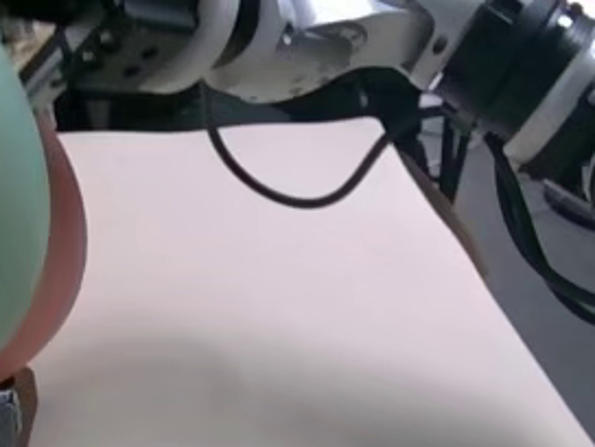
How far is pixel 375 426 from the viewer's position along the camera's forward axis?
0.40m

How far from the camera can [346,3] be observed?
0.34 meters

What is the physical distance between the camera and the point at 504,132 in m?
0.36

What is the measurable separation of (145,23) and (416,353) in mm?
244

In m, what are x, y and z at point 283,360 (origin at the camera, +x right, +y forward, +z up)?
(-0.007, 0.442, -0.071)

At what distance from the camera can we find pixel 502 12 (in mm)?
338

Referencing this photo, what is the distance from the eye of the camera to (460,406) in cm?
41.6

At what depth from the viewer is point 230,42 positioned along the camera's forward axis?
0.32 meters

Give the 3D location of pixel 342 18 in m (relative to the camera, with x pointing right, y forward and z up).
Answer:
(0.016, 0.332, 0.074)

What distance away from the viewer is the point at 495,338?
0.47 meters

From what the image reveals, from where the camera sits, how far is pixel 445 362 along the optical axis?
0.45 m

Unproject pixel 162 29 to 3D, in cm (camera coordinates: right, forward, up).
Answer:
(-4.4, 29.0, 6.2)

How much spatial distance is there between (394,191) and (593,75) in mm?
305

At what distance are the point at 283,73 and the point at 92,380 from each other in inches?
7.11

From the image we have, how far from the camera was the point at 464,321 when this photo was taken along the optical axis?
48.8cm
